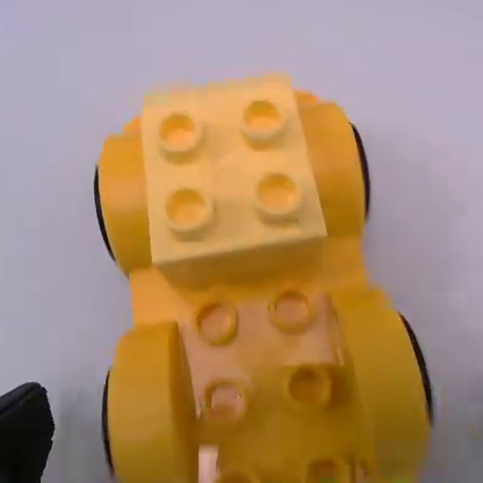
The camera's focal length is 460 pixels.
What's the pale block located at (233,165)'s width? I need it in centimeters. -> 3.2
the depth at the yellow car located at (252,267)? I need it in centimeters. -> 9.2
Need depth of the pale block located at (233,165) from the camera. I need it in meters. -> 0.089
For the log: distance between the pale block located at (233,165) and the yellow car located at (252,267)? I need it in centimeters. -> 2.1
